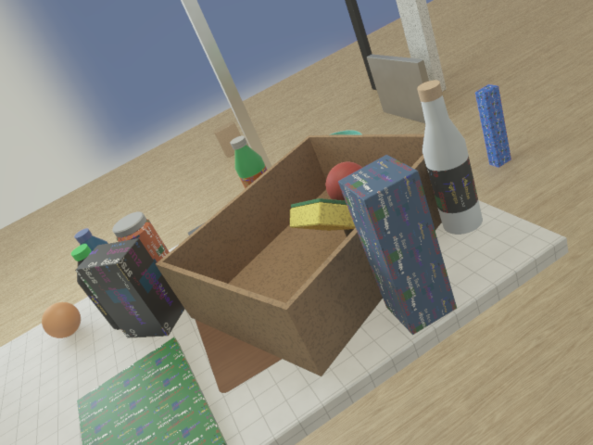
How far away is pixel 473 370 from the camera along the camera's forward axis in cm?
163.5

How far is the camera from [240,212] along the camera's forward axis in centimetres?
88.0

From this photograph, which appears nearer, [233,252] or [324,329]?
[324,329]

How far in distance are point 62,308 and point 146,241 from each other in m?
0.196

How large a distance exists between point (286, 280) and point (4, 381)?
54.9 cm

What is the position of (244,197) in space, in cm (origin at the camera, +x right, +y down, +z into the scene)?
(-9.3, -4.3, 88.2)

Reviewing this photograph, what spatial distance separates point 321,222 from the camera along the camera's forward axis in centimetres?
71.6

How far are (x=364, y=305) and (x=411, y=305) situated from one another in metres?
0.084

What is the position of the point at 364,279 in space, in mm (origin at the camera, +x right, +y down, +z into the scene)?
(92, 77, 671)

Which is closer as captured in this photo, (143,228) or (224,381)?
(224,381)

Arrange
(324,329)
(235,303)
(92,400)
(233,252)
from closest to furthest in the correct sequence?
(324,329)
(235,303)
(92,400)
(233,252)

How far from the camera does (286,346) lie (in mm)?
642

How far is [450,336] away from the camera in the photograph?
178.0cm

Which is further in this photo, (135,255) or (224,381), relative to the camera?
(135,255)

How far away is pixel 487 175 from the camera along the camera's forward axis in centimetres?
252.0

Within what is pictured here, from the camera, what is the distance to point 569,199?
2143 millimetres

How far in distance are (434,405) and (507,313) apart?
0.446 m

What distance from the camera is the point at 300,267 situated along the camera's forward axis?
2.748ft

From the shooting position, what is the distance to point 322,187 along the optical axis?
1.024 m

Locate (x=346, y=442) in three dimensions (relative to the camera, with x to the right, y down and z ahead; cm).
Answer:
(16.1, 70.2, 159.0)

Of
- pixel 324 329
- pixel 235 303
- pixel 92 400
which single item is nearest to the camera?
pixel 324 329

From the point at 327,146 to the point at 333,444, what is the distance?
42.28 inches

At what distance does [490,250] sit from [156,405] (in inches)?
20.13
